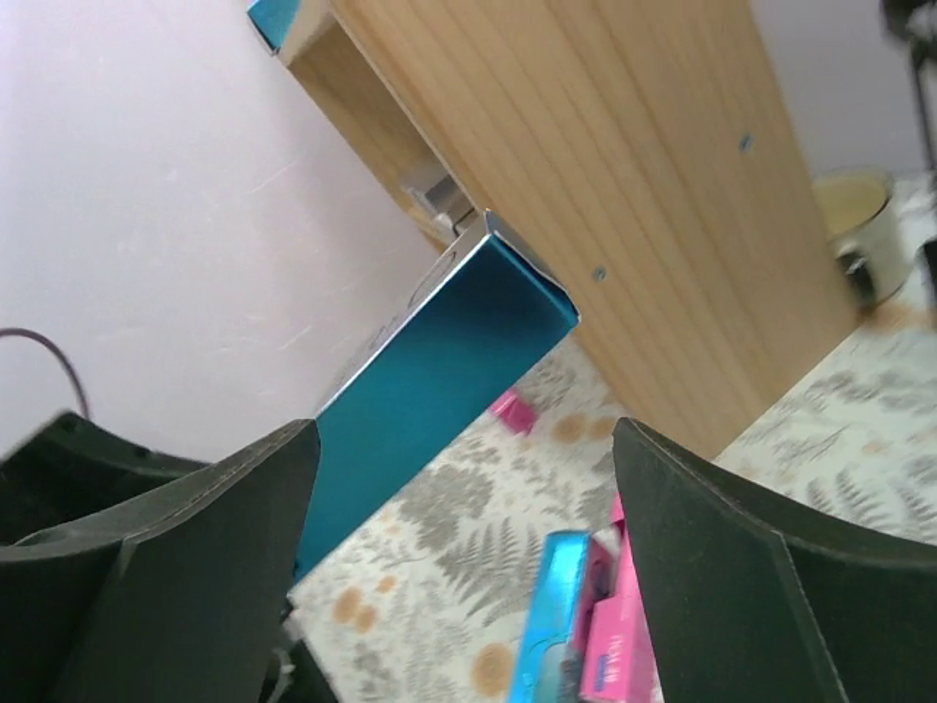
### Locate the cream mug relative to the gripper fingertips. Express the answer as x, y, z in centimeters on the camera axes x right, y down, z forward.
30.4, -14.5, 29.5

